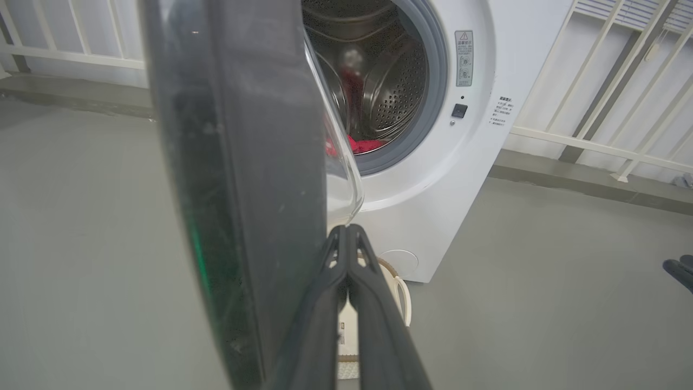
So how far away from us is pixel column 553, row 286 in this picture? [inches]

32.1 inches

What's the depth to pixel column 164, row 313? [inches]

22.7 inches

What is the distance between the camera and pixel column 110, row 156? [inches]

40.8 inches

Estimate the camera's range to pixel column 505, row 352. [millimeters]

620 millimeters

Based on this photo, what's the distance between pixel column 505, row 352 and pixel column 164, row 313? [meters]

0.796 meters

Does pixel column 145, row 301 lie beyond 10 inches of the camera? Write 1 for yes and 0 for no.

1

